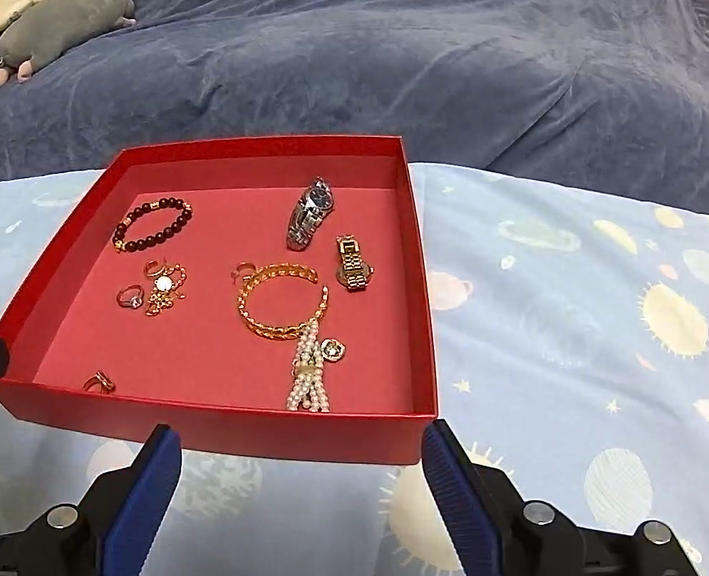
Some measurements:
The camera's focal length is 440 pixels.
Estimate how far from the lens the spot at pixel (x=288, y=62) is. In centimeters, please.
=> I'd say 72.3 cm.
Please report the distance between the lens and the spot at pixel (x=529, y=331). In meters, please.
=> Around 0.254 m.
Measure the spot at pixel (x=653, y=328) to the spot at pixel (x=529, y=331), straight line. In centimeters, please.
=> That's roughly 10.5 cm.
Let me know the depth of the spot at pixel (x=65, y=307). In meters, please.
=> 0.259 m.
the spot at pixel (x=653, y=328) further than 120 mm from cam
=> Yep
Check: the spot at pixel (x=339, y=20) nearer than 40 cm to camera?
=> Nope
